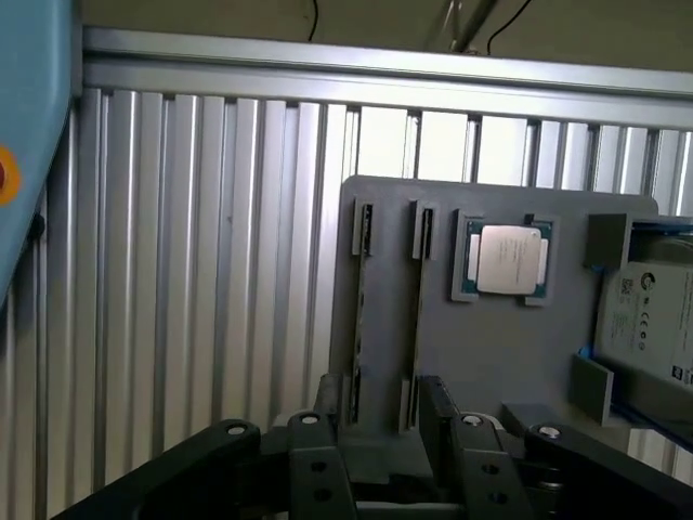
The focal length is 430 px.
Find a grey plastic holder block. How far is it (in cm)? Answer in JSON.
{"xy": [499, 349], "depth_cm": 28.1}
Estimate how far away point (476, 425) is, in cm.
10.4
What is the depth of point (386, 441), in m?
0.285
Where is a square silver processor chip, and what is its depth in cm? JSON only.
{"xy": [509, 270], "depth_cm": 26.3}
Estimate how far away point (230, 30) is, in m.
1.065
